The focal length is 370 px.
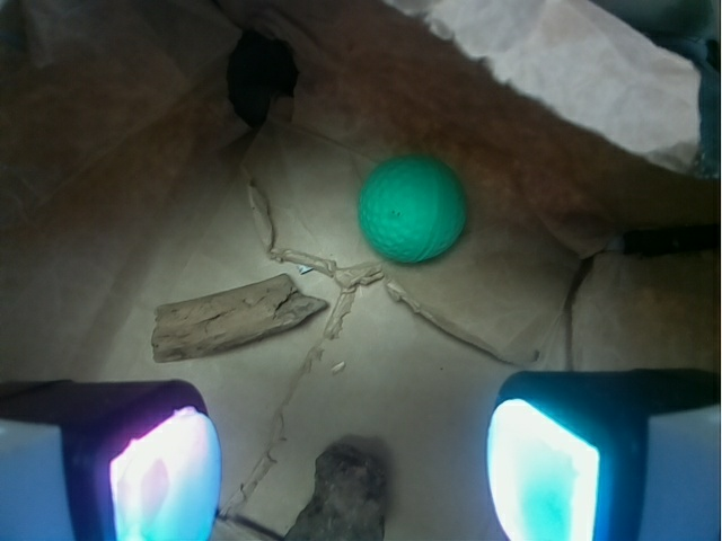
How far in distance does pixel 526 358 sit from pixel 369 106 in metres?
0.12

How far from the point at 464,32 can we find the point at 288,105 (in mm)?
110

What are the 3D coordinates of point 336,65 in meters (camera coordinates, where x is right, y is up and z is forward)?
(-0.002, 0.072, 0.125)

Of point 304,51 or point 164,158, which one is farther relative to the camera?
point 164,158

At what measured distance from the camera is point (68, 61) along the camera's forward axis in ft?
0.23

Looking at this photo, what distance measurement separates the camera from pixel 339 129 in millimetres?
151

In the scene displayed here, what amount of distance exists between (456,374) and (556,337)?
44mm

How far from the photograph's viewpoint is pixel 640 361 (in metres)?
0.12

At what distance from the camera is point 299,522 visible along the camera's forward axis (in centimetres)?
12.2

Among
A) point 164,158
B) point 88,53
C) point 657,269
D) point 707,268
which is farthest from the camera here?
point 164,158

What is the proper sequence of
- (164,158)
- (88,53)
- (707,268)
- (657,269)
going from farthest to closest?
(164,158) > (657,269) > (707,268) > (88,53)

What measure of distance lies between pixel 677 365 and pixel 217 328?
0.15m

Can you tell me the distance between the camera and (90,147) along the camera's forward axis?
0.330 ft

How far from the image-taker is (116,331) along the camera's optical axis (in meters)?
0.14

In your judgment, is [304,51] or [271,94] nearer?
[304,51]

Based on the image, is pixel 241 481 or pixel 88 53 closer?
pixel 88 53

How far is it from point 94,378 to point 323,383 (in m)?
0.09

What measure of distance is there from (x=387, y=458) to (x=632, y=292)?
10.8 cm

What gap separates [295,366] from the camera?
14.6cm

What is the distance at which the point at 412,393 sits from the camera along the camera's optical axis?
14.6 cm

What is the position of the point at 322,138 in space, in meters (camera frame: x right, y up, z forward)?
(-0.009, 0.057, 0.154)

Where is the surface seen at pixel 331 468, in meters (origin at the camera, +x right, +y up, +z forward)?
(-0.004, -0.064, 0.122)

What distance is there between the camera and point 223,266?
0.15 m
